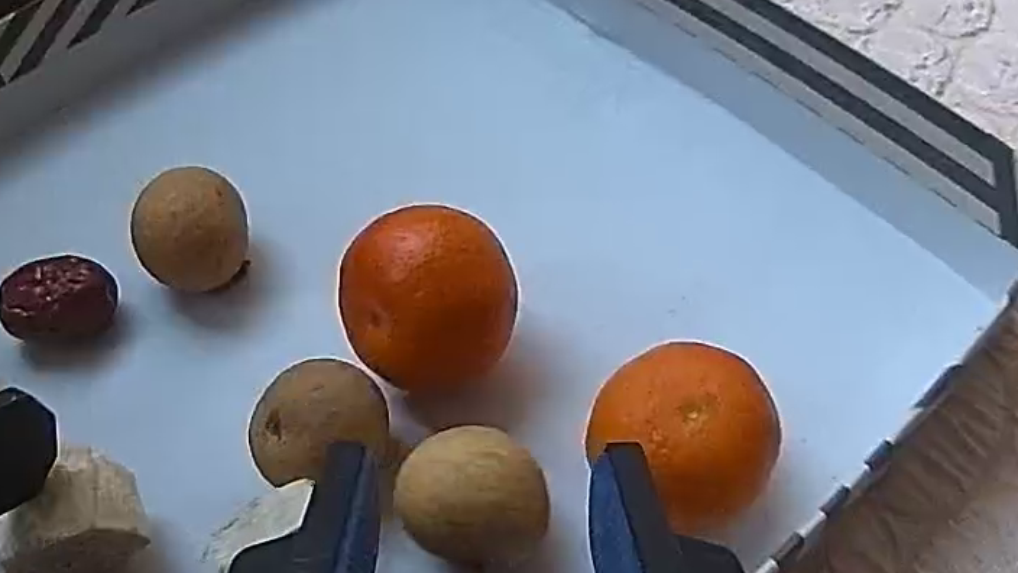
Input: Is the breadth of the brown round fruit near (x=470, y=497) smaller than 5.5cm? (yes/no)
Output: yes
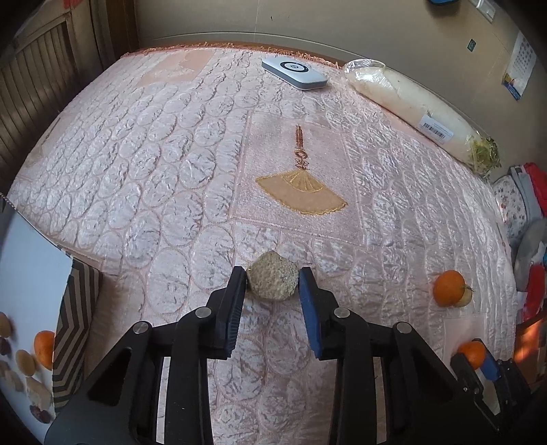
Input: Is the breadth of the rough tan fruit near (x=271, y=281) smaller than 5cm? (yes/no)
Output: yes
